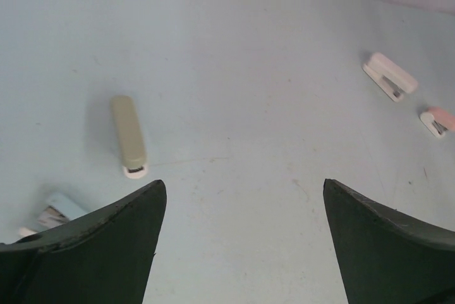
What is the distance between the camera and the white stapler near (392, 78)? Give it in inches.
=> Approximately 20.9 inches.
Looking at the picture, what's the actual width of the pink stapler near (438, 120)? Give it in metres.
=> Approximately 0.059 metres.
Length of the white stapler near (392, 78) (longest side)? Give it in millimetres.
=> Approximately 102 millimetres.
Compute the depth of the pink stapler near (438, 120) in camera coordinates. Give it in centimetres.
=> Approximately 54.2 centimetres.
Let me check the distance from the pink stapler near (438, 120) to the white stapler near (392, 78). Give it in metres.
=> Approximately 0.127 metres.
